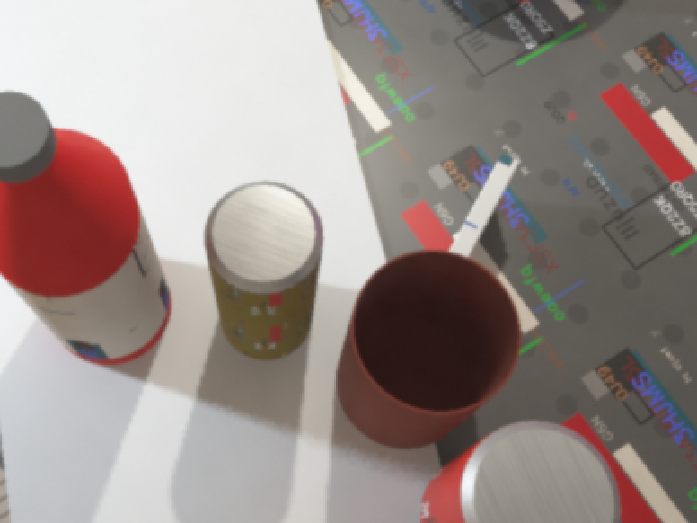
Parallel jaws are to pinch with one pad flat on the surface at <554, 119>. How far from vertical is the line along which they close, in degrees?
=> 0
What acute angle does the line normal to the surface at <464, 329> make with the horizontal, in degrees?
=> 0
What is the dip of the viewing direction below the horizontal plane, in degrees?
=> 70
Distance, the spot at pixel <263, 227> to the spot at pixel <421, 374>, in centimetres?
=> 16.0
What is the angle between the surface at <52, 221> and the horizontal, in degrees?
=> 63
